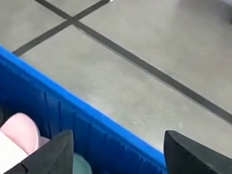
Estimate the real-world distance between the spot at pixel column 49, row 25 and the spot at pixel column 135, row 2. Around 0.90 meters
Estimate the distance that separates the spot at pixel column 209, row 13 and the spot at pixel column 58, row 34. Around 1.50 meters
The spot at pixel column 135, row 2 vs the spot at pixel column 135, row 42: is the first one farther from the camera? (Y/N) Y
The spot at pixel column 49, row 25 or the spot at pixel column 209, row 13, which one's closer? The spot at pixel column 49, row 25
